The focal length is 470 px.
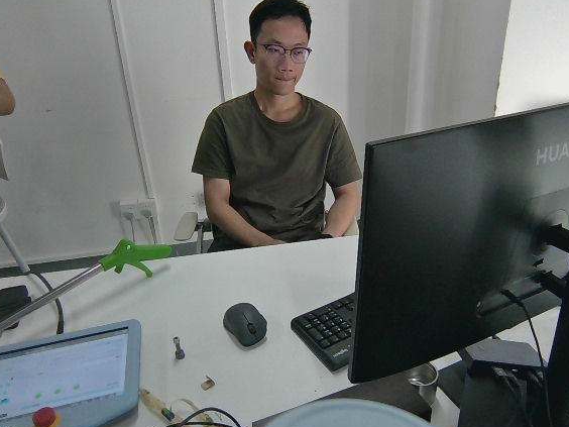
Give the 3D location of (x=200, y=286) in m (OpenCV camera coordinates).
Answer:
(-0.182, 0.157, 1.015)

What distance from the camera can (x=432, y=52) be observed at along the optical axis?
187.1 centimetres

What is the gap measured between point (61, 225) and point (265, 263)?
5.408 feet

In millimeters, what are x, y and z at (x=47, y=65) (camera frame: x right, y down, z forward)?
(-1009, -633, 2022)

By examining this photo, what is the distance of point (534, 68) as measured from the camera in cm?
162.8

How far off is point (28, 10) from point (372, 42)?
1.477 meters

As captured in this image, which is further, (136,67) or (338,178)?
(136,67)

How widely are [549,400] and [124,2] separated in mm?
2033

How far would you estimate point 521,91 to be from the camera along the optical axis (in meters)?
1.658

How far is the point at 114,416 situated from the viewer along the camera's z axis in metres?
0.686

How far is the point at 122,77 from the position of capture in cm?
208.7

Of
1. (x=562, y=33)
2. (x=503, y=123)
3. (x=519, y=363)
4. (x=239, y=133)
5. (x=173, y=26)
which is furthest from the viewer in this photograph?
(x=173, y=26)

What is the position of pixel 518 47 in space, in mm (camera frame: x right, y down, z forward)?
(809, -574, 1589)

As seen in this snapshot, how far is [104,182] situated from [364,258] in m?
2.043

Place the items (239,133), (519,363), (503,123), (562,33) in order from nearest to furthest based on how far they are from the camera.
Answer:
(503,123) → (519,363) → (239,133) → (562,33)

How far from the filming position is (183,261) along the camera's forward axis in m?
1.106

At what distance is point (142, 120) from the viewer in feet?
7.151

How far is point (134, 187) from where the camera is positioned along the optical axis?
2308mm

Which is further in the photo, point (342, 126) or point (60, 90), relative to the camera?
point (60, 90)

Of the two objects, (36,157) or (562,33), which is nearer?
(562,33)

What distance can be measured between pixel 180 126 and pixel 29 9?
74.8cm

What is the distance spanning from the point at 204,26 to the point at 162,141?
1.835 feet

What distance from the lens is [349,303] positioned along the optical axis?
908mm
